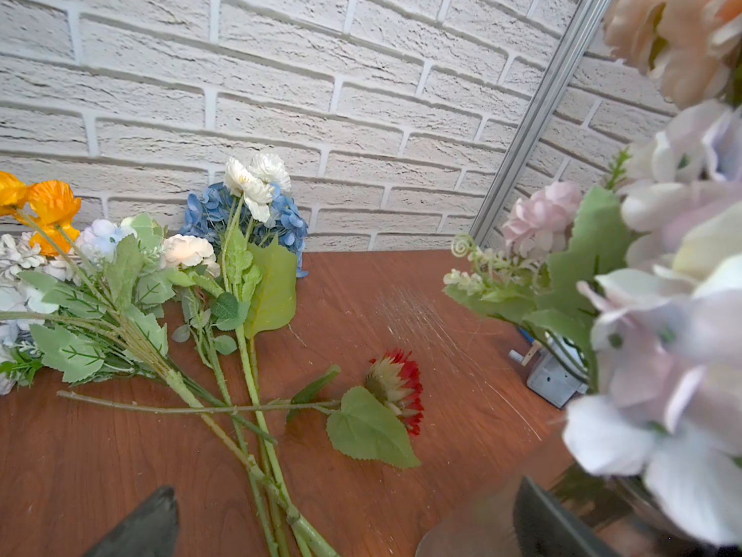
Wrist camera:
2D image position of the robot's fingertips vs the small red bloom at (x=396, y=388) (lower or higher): lower
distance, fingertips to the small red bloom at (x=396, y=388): 10.0 inches
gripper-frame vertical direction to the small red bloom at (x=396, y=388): down
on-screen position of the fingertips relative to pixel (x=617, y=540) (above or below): above
